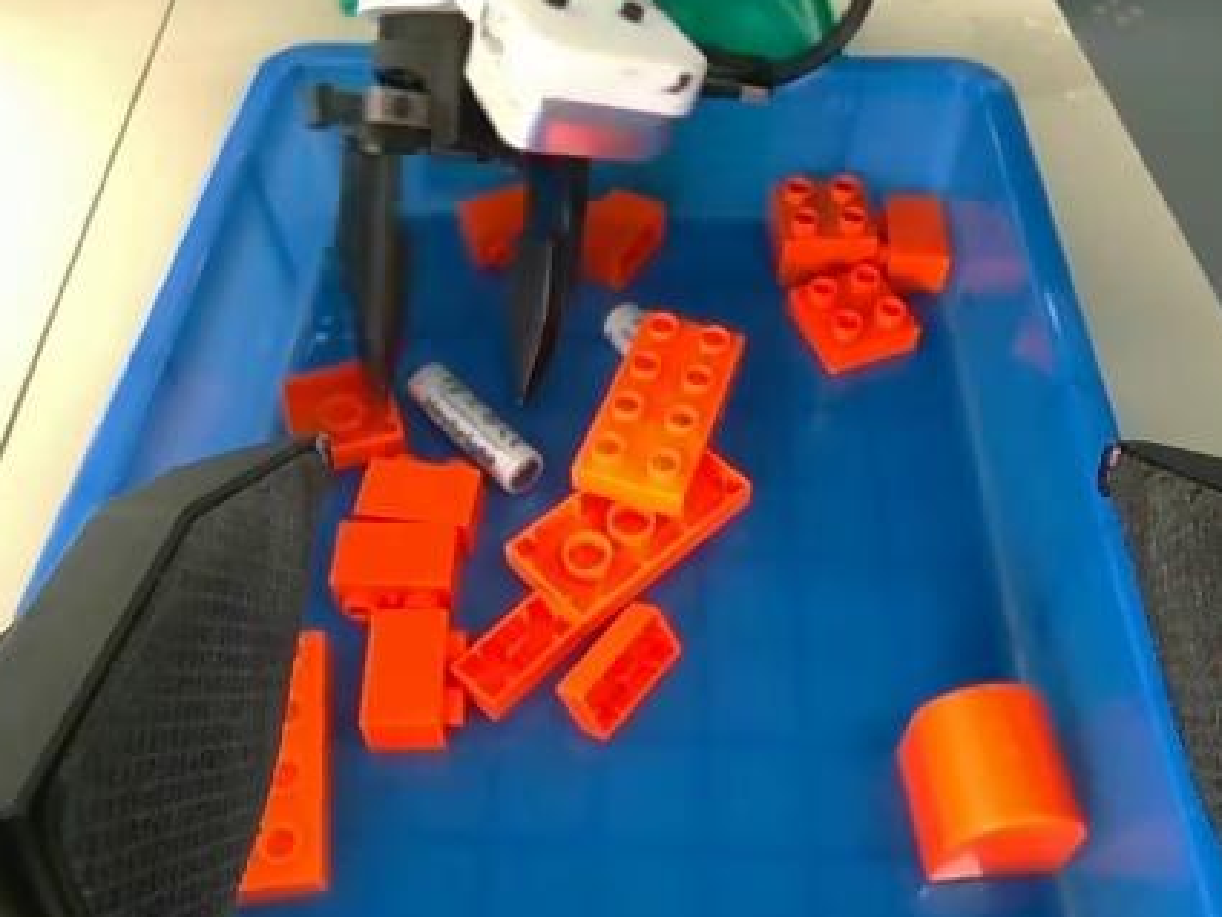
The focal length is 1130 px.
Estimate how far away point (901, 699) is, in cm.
27.0
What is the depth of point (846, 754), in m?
0.26
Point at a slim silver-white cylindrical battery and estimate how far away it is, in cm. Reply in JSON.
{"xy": [478, 429], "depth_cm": 30.5}
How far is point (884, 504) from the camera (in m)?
0.30
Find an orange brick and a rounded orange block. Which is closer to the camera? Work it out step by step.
Orange brick: pixel (645, 444), depth ≈ 29.3 cm
Rounded orange block: pixel (990, 789), depth ≈ 22.8 cm
Depths: 22.8 < 29.3
Answer: rounded orange block
